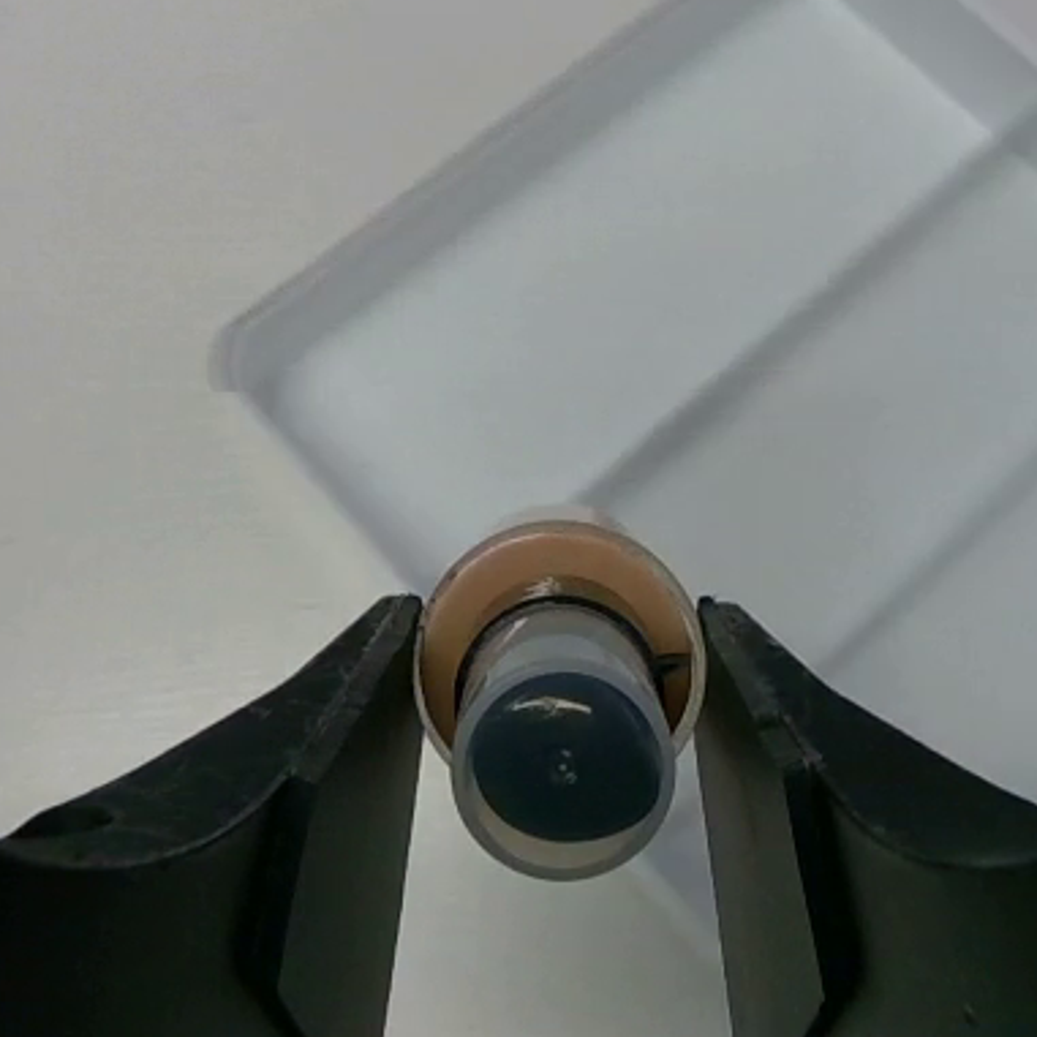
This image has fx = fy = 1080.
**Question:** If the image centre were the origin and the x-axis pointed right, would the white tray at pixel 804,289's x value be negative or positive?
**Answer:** positive

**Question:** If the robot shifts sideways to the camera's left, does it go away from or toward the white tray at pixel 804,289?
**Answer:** away from

